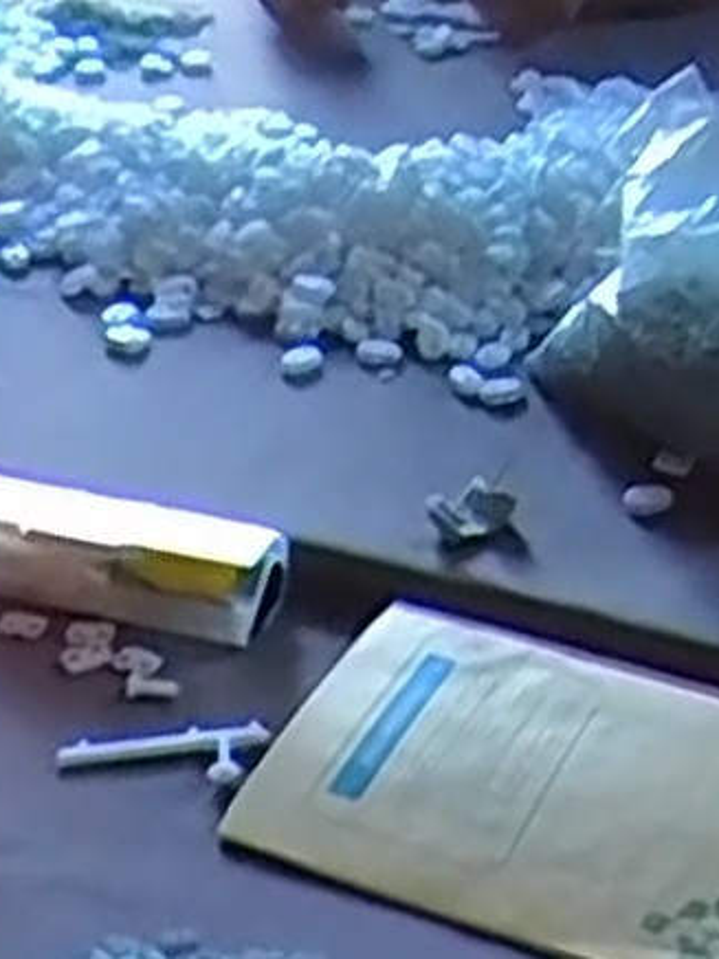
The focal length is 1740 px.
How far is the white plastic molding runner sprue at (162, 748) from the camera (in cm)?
64.0
